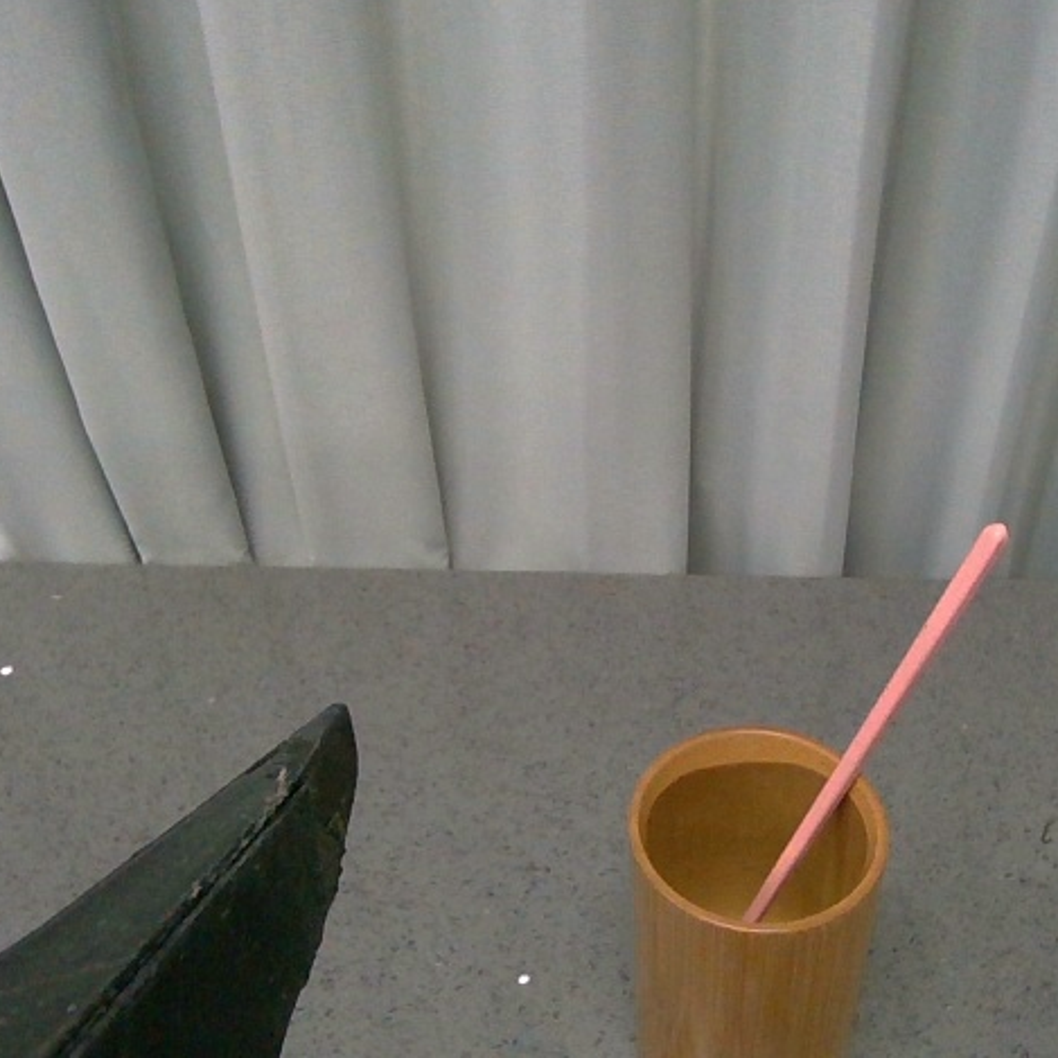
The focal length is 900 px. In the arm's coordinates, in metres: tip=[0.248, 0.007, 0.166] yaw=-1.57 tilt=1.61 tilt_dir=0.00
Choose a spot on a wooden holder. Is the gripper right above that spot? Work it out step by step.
Wooden holder: at (759, 901)
Spot straight below the gripper: below the image
Offset right in the image ≈ 0.029 m
Offset up in the image ≈ 0.137 m
Image right, in the arm's axes = (cos(yaw), sin(yaw)) = (cos(-1.57), sin(-1.57)) = (0.001, -1.000)
Image up, in the arm's axes = (-sin(yaw), cos(yaw)) = (1.000, 0.001)
Move = offset right × image right + offset up × image up = 0.029 × (0.001, -1.000) + 0.137 × (1.000, 0.001) = (0.137, -0.029) m
Target = tip + move = (0.248, 0.007) + (0.137, -0.029) = (0.385, -0.022) m
Distance to move = √(0.137² + (-0.029)²) = 0.140 m
Lined up (within 0.02 m)? 0.140 ≥ 0.02, so no
